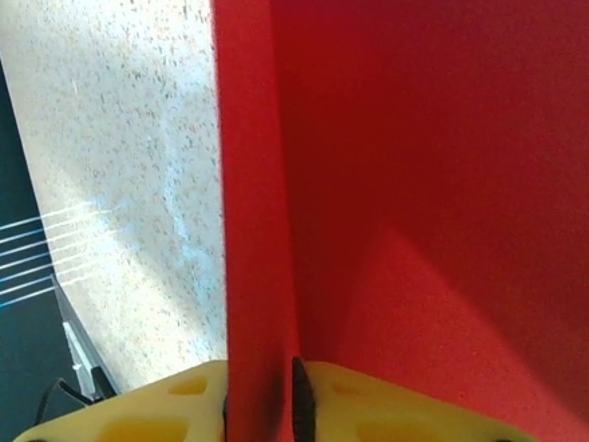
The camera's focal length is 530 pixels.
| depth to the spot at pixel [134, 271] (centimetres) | 32 |
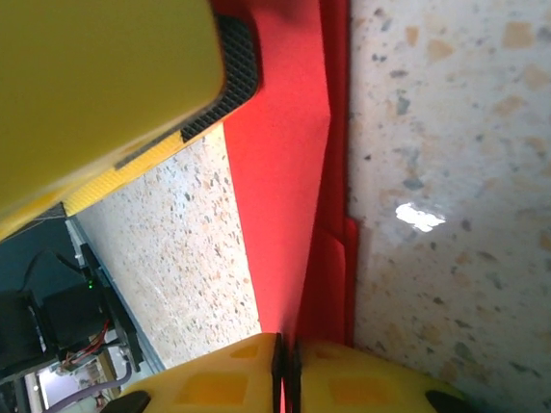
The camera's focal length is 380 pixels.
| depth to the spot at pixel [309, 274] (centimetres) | 8 |
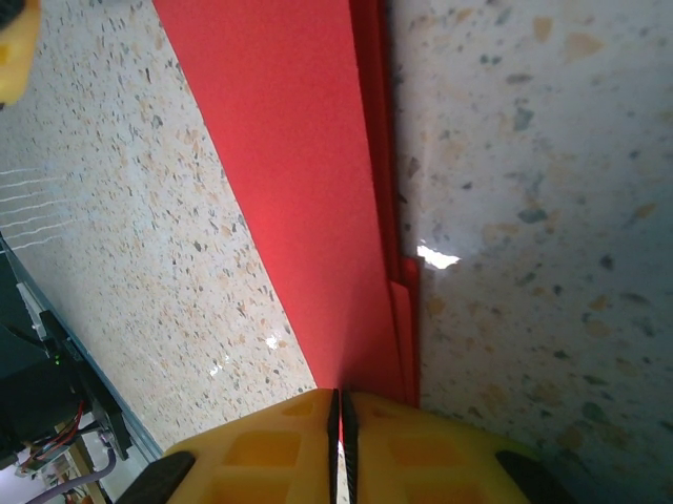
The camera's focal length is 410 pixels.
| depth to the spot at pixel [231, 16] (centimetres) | 7 |
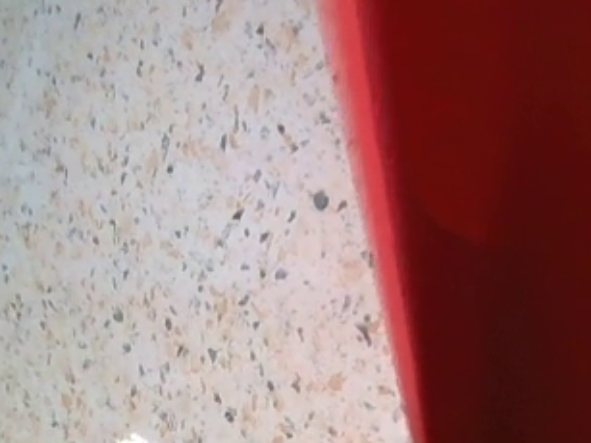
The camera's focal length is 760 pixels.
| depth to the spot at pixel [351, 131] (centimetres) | 13 |
